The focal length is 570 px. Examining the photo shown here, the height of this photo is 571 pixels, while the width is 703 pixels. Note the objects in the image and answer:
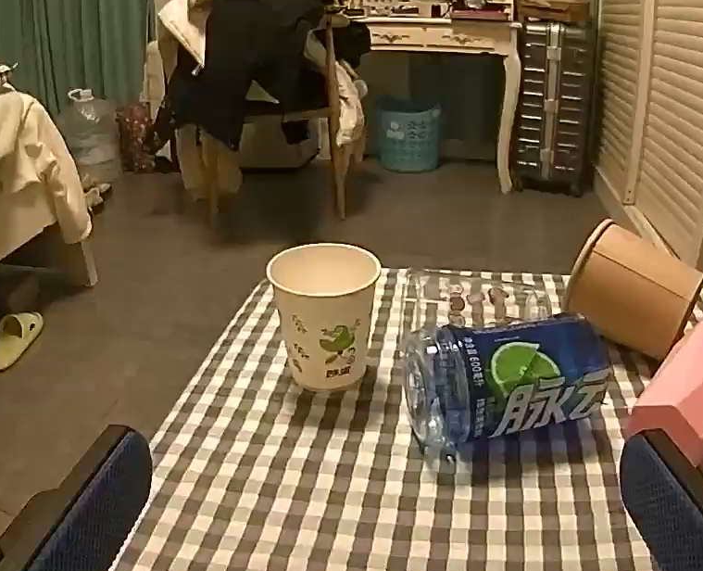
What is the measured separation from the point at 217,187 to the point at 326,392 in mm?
1632

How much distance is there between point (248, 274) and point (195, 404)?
1305mm

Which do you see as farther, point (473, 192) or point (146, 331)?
point (473, 192)

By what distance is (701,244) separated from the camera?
3.592ft

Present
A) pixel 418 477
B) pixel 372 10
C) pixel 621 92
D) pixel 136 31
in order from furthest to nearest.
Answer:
1. pixel 136 31
2. pixel 372 10
3. pixel 621 92
4. pixel 418 477

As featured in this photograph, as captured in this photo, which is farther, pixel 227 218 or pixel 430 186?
pixel 430 186

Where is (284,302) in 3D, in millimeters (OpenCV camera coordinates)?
(-40, 10, 339)

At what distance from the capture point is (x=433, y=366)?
1.007ft

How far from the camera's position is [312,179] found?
2.413 meters

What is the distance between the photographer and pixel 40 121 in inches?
49.72

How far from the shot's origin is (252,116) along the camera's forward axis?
1.754m

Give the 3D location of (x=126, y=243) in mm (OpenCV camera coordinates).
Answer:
(-781, -141, 1866)

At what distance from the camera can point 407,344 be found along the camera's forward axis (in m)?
0.317

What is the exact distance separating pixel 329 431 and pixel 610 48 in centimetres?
224.2

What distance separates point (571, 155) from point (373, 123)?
901 millimetres

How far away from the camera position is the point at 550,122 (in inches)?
81.71

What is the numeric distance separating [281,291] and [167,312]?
3.952 ft

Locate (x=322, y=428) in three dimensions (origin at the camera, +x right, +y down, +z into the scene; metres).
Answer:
(-0.018, 0.087, 0.338)

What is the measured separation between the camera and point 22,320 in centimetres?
132.1

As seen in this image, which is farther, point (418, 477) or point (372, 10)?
point (372, 10)

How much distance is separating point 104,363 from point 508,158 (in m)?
1.712

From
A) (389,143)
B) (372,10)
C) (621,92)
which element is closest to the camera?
(621,92)

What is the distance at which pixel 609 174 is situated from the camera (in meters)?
2.043
